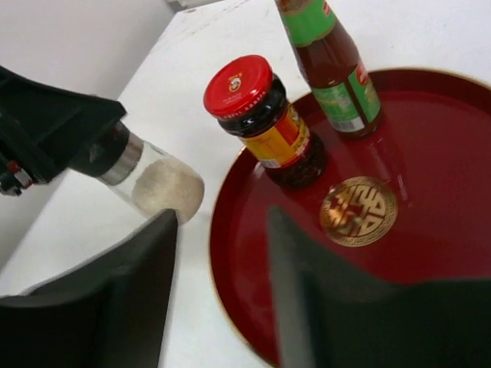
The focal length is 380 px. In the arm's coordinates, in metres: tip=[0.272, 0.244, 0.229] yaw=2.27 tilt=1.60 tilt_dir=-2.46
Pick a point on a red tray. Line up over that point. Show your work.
Red tray: pixel (455, 150)
Spot straight below the gripper: (377, 347)
Gap right in the image ≈ 0.107 m
Gap up in the image ≈ 0.141 m
Image right, in the arm's axes = (cos(yaw), sin(yaw)) = (cos(2.27), sin(2.27)) = (-0.644, 0.765)
Image up, in the arm's axes = (-sin(yaw), cos(yaw)) = (-0.765, -0.644)
Move = gap right × image right + gap up × image up = 0.107 × (-0.644, 0.765) + 0.141 × (-0.765, -0.644) = (-0.177, -0.009) m
Target = tip + move = (0.272, 0.244) + (-0.177, -0.009) = (0.095, 0.235) m
Distance to move = √((-0.177)² + (-0.009)²) = 0.177 m
Lined up before moving (within 0.02 m)? 0.177 ≥ 0.02, so no
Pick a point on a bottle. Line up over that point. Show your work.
Bottle: pixel (331, 65)
Spot straight below the gripper: (377, 347)
Gap right in the image ≈ 0.043 m, after correcting for the viewing angle (in raw pixels, the point is left of the landing spot)
Gap up in the image ≈ 0.188 m
Image right, in the arm's axes = (cos(yaw), sin(yaw)) = (cos(2.27), sin(2.27)) = (-0.644, 0.765)
Image up, in the arm's axes = (-sin(yaw), cos(yaw)) = (-0.765, -0.644)
Move = gap right × image right + gap up × image up = 0.043 × (-0.644, 0.765) + 0.188 × (-0.765, -0.644) = (-0.172, -0.088) m
Target = tip + move = (0.272, 0.244) + (-0.172, -0.088) = (0.100, 0.156) m
Distance to move = √((-0.172)² + (-0.088)²) = 0.193 m
Lined up before moving (within 0.02 m)? 0.193 ≥ 0.02, so no
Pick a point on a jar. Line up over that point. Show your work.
Jar: pixel (245, 95)
Spot straight below the gripper: (377, 347)
Gap right in the image ≈ -0.022 m
Gap up in the image ≈ 0.158 m
Image right, in the arm's axes = (cos(yaw), sin(yaw)) = (cos(2.27), sin(2.27)) = (-0.644, 0.765)
Image up, in the arm's axes = (-sin(yaw), cos(yaw)) = (-0.765, -0.644)
Move = gap right × image right + gap up × image up = -0.022 × (-0.644, 0.765) + 0.158 × (-0.765, -0.644) = (-0.107, -0.119) m
Target = tip + move = (0.272, 0.244) + (-0.107, -0.119) = (0.165, 0.125) m
Distance to move = √((-0.107)² + (-0.119)²) = 0.160 m
Lined up before moving (within 0.02 m)? 0.160 ≥ 0.02, so no
